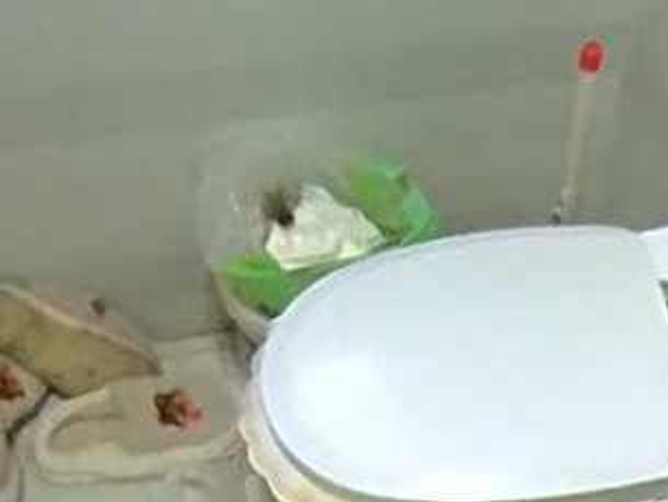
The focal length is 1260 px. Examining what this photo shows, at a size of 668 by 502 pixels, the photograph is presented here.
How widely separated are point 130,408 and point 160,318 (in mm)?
169

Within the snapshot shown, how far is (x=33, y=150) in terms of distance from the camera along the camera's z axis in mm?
1514

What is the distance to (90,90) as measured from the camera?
1.48 metres

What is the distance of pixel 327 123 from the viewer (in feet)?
4.94

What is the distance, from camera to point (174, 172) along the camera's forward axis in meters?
1.56

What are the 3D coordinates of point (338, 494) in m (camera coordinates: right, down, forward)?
(0.004, 0.220, 1.128)

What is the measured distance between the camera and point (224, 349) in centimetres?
177.3

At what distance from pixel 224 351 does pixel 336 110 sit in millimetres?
442

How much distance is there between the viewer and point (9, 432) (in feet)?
5.13

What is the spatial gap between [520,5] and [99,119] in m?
0.50

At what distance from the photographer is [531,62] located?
4.725 ft

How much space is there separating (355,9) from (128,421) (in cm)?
60.7

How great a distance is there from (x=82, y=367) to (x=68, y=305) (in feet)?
0.27

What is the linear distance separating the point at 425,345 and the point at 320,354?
0.11 metres

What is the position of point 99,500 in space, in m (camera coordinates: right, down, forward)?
(-0.292, 0.313, 1.577)

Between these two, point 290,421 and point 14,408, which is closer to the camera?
point 290,421

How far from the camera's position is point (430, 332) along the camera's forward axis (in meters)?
1.28

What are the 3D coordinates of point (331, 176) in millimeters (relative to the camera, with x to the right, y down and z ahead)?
(-1, -88, 1516)

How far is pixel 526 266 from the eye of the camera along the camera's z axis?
49.92 inches
